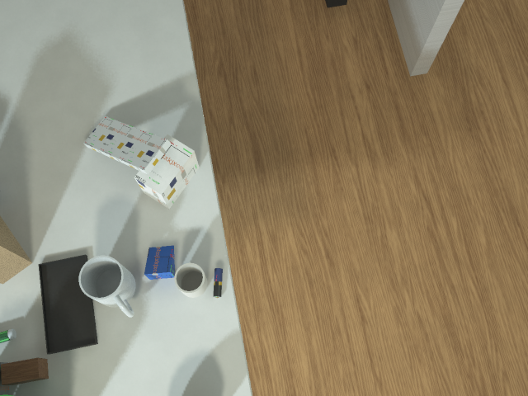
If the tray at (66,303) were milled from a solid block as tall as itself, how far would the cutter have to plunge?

0.9 cm.

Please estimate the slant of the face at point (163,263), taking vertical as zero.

48 deg.

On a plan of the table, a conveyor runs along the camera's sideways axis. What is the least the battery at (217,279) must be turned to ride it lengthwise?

88 deg.

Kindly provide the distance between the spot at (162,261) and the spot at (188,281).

5.9 cm.

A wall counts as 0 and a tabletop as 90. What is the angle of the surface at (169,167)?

90 deg.

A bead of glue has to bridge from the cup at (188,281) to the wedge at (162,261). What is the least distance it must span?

1.0 cm.

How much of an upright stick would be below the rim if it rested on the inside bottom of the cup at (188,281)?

5.6 cm.

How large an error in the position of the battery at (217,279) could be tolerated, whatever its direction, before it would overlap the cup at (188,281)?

1.2 cm.

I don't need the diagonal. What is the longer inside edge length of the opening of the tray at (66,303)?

15.4 cm.

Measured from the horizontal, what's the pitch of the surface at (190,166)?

90 deg.

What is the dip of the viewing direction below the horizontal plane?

72 deg.

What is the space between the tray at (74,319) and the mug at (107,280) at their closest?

0.6 cm.

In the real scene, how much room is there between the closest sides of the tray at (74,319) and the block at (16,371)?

0.8 cm.

